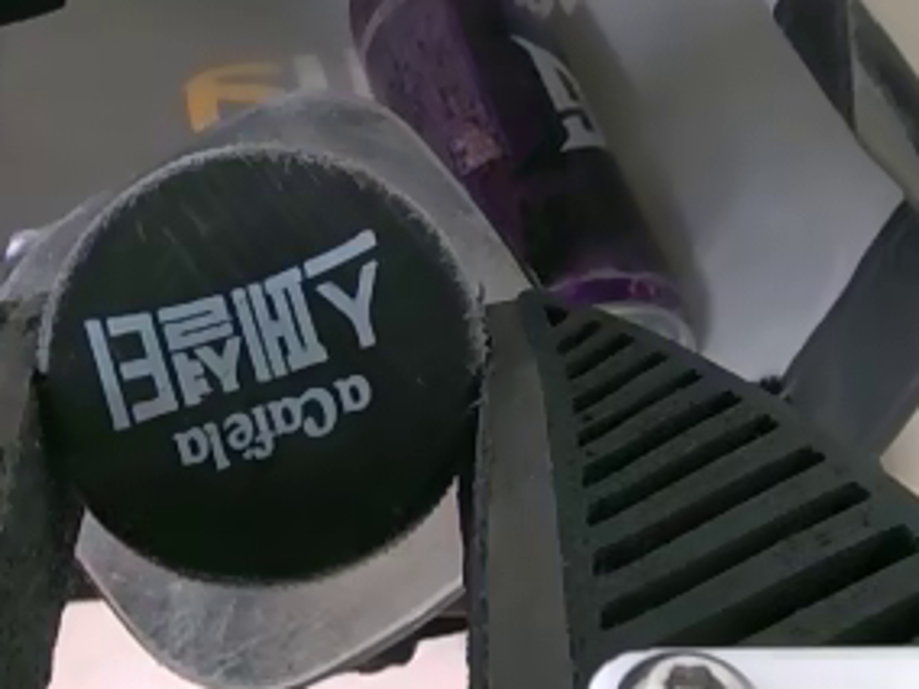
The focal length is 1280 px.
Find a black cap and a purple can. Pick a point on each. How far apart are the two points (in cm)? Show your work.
Black cap: at (263, 334), depth ≈ 10.8 cm
Purple can: at (457, 27), depth ≈ 35.0 cm
Gap across the image ≈ 7.6 cm
Depth gap = 35.0 − 10.8 = 24.2 cm
Distance = √(gap across the image² + depth gap²) = √(7.6² + 24.2²) = 25.4 cm
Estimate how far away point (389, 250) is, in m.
0.108
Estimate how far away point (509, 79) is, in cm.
33.4
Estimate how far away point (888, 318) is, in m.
0.261
